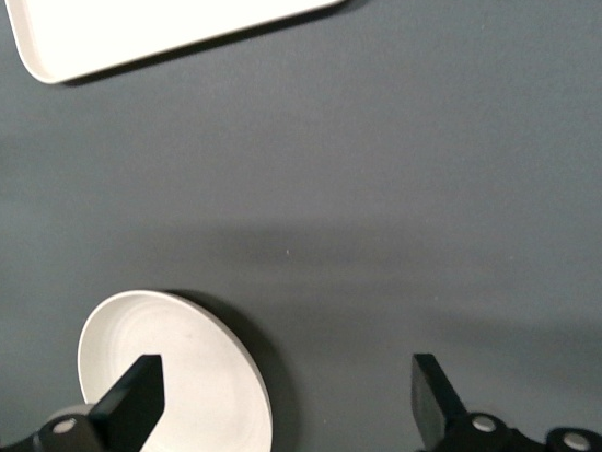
Prompt: Depth estimate for point column 97, row 281, please.
Response: It's roughly 39.4 centimetres from the lens.

Prompt: Please report the distance between the lens and point column 175, row 10.
Response: About 29.8 centimetres from the camera.

Prompt: quick check: point column 543, row 190 or point column 93, row 448 closer to cam?
Response: Point column 93, row 448 is nearer.

Prompt: Can you measure point column 16, row 254 to point column 543, row 190?
Response: I'd say 46.8 centimetres.

Prompt: Now determine: point column 16, row 254 or point column 238, row 176, which is farther from the camera?
Response: I'd go with point column 16, row 254.

